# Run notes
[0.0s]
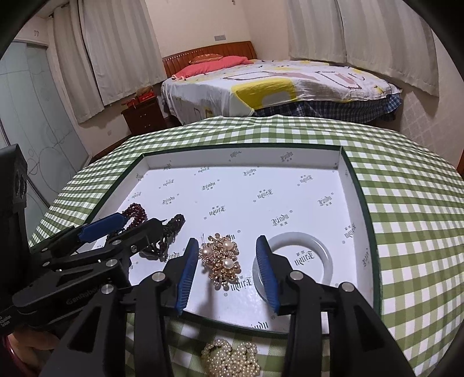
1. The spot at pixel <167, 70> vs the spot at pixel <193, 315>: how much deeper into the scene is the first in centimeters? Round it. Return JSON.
{"estimate_cm": 165}
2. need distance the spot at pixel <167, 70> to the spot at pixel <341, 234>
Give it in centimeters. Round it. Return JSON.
{"estimate_cm": 248}
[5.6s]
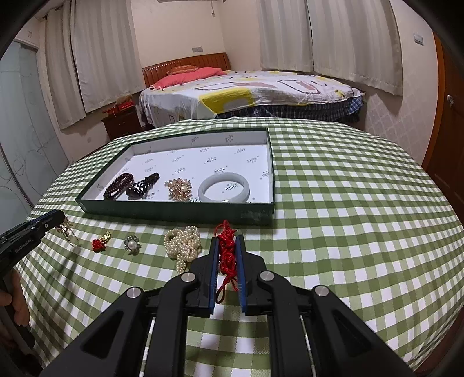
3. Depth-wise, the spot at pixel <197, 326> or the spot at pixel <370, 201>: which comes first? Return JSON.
{"estimate": "spot at pixel <197, 326>"}
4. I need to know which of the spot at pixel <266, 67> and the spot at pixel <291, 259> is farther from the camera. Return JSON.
{"estimate": "spot at pixel <266, 67>"}
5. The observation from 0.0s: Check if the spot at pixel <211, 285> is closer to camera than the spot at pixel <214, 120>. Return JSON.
{"estimate": true}
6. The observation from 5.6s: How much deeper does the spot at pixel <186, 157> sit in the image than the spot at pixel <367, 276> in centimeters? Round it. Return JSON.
{"estimate_cm": 21}
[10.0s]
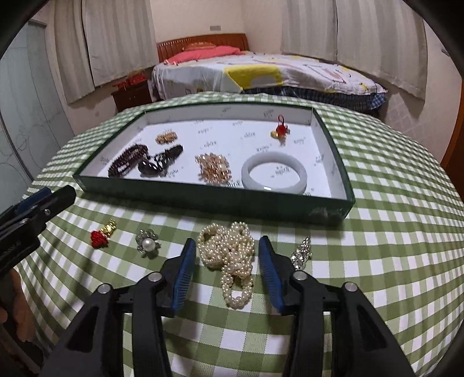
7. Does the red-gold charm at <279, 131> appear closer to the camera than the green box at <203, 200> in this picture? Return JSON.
{"estimate": false}
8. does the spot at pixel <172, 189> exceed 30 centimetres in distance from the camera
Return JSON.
{"estimate": false}
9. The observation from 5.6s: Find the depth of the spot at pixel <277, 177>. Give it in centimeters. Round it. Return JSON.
{"estimate_cm": 25}
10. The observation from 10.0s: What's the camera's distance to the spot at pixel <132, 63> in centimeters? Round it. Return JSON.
{"estimate_cm": 150}
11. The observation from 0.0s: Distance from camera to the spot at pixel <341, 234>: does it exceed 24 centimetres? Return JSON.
{"estimate": false}
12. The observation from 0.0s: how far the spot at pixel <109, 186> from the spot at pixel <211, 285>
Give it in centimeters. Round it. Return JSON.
{"estimate_cm": 31}
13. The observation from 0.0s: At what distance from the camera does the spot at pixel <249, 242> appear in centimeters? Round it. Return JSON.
{"estimate_cm": 16}
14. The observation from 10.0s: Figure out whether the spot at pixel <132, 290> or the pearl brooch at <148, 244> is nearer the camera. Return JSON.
{"estimate": "spot at pixel <132, 290>"}
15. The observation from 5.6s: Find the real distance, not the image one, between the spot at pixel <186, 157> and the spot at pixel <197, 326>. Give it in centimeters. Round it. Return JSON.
{"estimate_cm": 29}
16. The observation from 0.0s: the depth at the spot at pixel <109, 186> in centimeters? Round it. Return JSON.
{"estimate_cm": 31}
